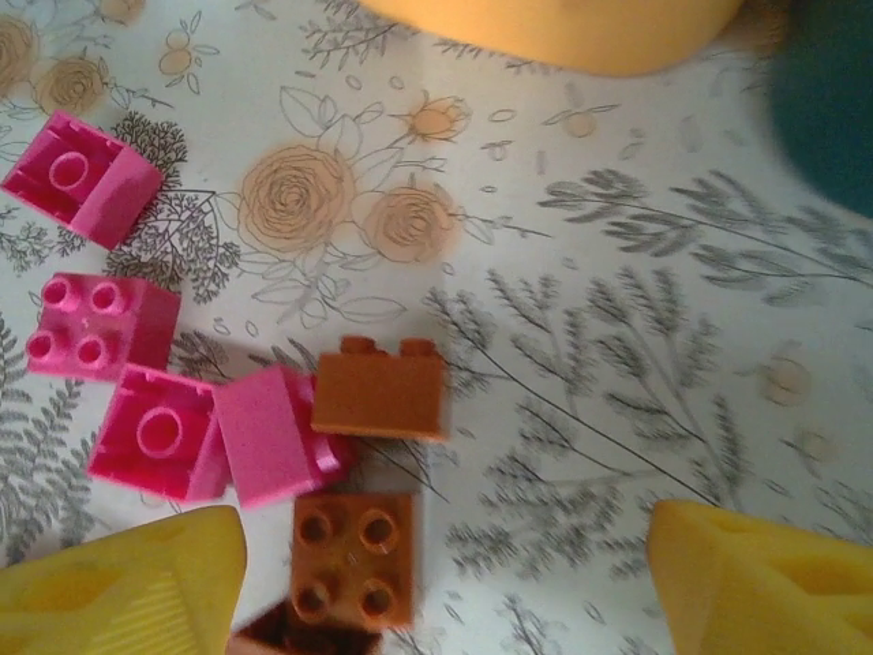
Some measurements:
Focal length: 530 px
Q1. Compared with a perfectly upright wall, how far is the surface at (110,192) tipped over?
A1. 0°

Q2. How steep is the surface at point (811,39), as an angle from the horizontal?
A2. 83°

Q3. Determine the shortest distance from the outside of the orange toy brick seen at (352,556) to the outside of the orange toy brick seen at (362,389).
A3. 1.6 centimeters

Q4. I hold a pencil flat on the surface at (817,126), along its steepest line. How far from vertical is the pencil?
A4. 9°

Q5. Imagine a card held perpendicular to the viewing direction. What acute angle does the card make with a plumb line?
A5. 75°

